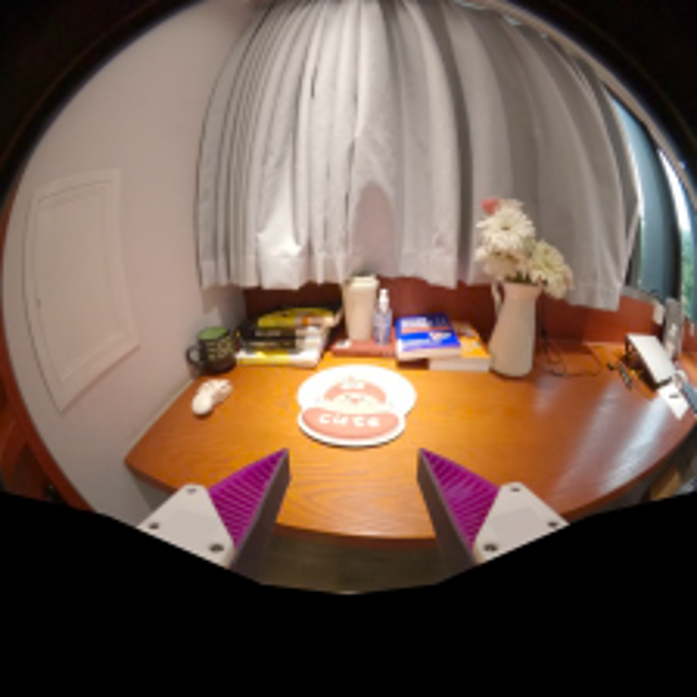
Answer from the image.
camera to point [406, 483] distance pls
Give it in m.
Depth: 0.336 m.
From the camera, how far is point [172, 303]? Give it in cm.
The depth is 50.7 cm.
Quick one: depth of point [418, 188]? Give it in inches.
The depth is 23.2 in.
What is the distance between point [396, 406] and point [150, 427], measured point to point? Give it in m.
My estimate is 0.494 m.
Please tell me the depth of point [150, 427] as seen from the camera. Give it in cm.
Estimated at 41.9 cm.
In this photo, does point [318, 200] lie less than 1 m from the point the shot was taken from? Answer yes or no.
yes
